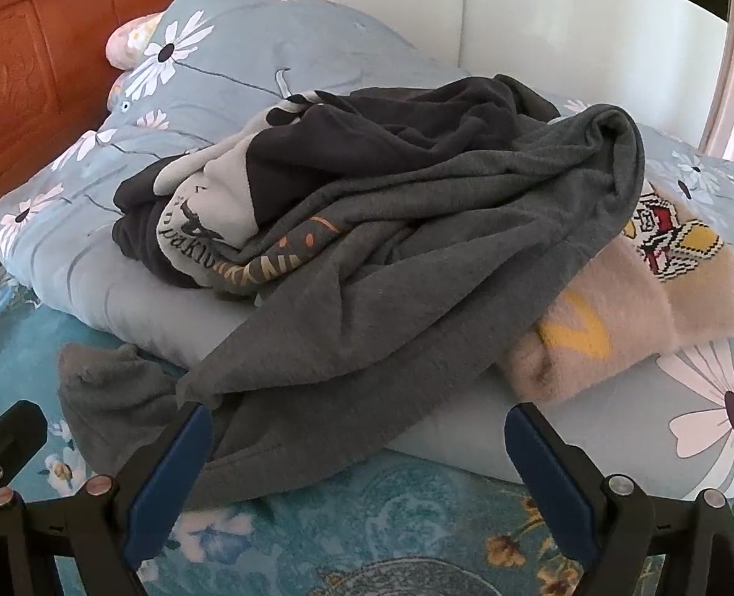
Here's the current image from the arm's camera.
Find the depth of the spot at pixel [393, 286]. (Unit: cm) 19.0 cm.
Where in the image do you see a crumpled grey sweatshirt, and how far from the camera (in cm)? [421, 260], 19.3 cm
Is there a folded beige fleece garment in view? Yes.
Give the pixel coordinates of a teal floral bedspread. [390, 555]
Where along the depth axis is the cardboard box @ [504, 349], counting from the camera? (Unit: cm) There isn't a cardboard box in this view.
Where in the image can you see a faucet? I don't see any faucet in this image.
